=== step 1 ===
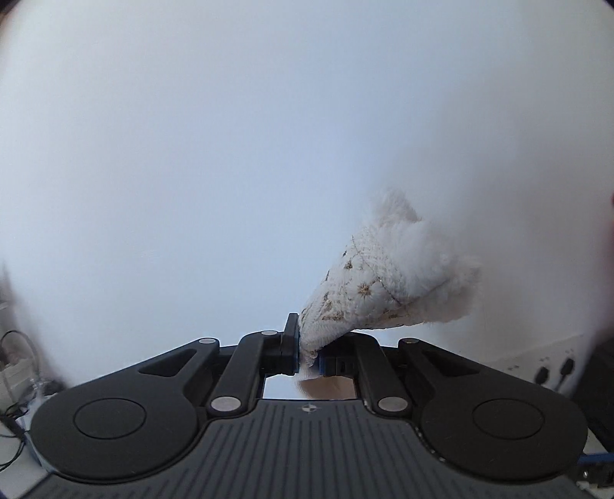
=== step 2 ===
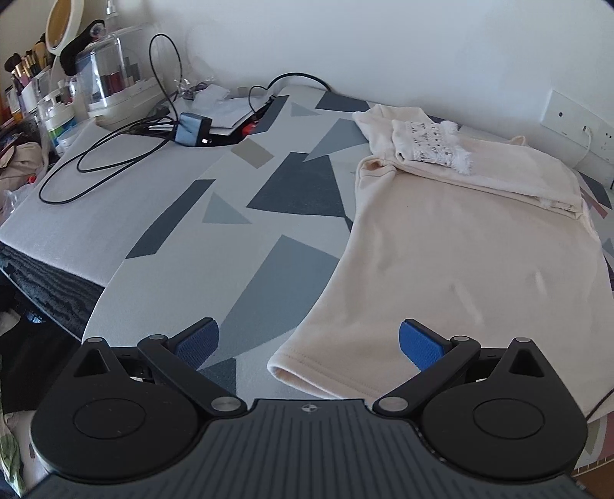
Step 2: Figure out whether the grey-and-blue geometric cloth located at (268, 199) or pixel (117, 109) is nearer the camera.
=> grey-and-blue geometric cloth located at (268, 199)
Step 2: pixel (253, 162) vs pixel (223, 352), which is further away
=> pixel (253, 162)
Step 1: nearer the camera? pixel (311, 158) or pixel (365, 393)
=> pixel (365, 393)
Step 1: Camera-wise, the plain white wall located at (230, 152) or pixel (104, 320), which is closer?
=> plain white wall located at (230, 152)
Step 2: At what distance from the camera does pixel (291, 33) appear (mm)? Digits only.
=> 460
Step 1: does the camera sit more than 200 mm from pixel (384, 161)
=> Yes.
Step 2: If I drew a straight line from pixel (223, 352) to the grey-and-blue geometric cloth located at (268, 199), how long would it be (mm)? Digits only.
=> 186
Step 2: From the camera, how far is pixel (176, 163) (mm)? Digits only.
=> 379
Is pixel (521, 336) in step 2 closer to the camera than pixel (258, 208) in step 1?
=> Yes.
